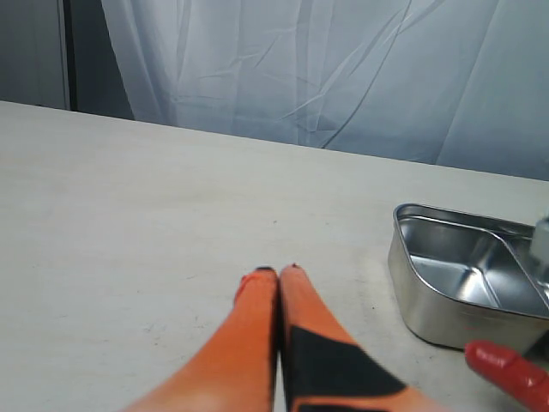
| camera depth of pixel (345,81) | 74.6 centimeters |
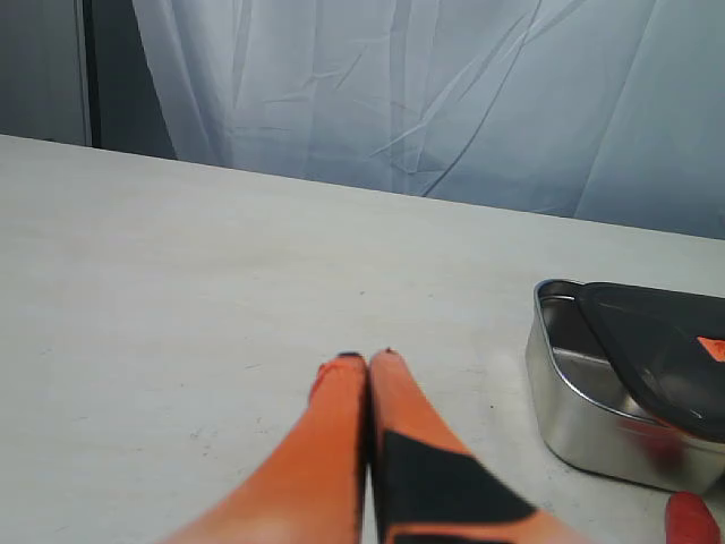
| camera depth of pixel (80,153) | 66.2 centimeters |
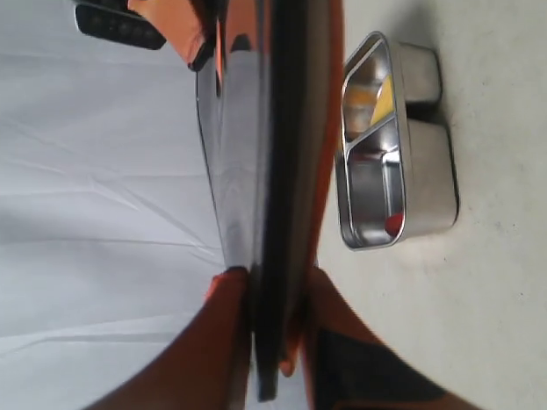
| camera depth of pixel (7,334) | 69.1 centimeters |
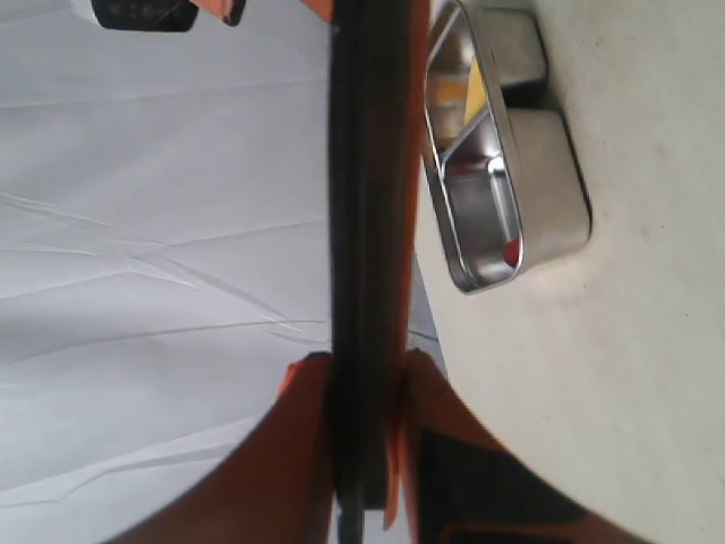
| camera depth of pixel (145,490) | 71.0 centimeters |
